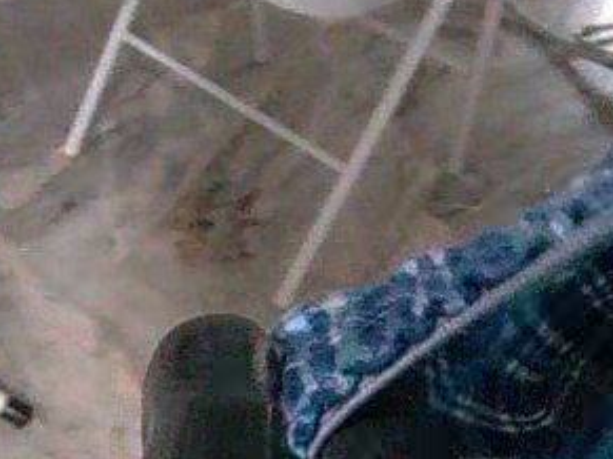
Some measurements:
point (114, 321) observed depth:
1.016 m.
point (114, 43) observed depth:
1.175 m.
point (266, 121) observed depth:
1.088 m.
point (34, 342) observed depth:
0.971 m.
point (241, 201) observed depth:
1.218 m.
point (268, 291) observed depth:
1.095 m.
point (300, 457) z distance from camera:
0.069 m.
